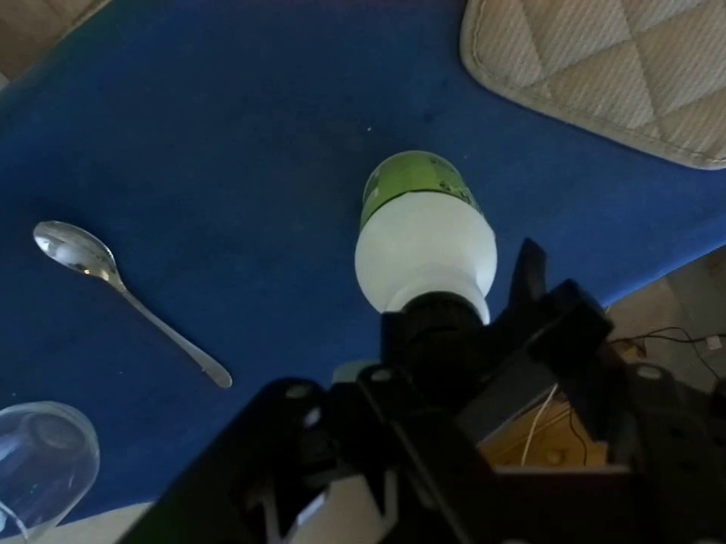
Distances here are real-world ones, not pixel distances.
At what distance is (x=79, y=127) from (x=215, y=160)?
0.08 m

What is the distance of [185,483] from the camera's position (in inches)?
3.61

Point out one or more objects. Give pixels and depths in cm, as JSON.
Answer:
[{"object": "white shoulder", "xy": [427, 246], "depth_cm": 21.7}]

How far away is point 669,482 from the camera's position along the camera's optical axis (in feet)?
0.27

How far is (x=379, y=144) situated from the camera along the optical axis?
0.36 metres

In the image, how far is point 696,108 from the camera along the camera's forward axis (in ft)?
1.09

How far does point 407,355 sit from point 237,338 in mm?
298

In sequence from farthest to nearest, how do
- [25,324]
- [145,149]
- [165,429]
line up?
[165,429]
[25,324]
[145,149]

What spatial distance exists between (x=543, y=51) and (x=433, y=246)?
181 millimetres

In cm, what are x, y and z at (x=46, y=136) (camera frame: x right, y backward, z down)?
(-19.8, -35.8, -8.5)

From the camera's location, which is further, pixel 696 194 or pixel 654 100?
pixel 696 194

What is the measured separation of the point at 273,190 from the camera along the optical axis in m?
0.37

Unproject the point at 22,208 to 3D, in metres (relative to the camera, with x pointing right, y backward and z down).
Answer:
(-0.227, -0.380, -0.043)

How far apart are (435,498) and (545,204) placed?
320 millimetres

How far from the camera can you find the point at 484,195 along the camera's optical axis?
369mm

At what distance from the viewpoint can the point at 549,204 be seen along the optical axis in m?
0.37

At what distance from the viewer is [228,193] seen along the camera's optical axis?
0.37 meters

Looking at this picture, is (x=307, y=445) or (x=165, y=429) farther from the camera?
(x=165, y=429)
